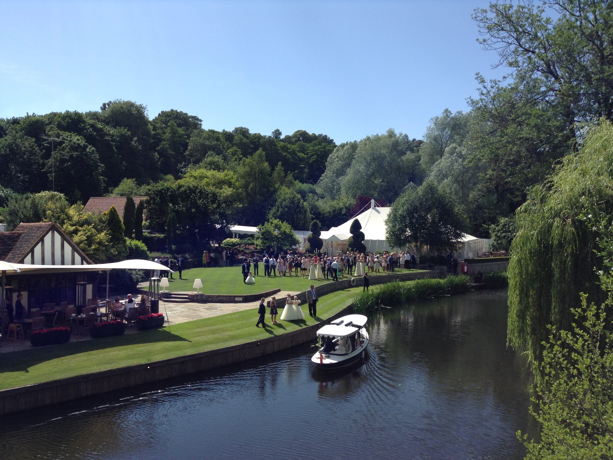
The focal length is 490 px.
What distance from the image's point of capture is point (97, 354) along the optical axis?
15419 millimetres

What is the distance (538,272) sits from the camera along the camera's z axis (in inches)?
501

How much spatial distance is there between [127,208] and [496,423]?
106 feet

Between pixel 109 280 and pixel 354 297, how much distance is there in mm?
13558

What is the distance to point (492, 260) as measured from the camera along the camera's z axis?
4583cm

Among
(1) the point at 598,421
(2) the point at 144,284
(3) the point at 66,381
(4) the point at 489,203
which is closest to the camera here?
(1) the point at 598,421

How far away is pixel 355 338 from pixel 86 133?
5325 cm

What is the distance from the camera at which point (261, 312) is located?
64.9 ft

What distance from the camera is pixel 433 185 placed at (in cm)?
4205

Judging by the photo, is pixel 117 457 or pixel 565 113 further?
pixel 565 113

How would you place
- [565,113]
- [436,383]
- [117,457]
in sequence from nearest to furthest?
[117,457], [436,383], [565,113]

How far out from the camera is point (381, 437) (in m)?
12.2

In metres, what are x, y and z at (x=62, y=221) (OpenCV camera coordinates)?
(-13.52, -0.47, 27.03)

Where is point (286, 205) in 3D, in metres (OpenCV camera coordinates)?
(-2.27, -2.76, 54.35)

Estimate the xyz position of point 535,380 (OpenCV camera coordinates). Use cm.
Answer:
(580, 381, 1233)

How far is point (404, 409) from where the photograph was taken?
14.0 metres

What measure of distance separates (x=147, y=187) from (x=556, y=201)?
38.6 m

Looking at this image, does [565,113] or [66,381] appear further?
[565,113]

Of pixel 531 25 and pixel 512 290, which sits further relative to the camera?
pixel 531 25

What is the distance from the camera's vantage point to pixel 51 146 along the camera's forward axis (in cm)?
5596

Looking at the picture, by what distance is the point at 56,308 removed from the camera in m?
18.9

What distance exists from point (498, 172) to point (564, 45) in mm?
5860

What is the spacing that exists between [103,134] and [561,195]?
61.7 m
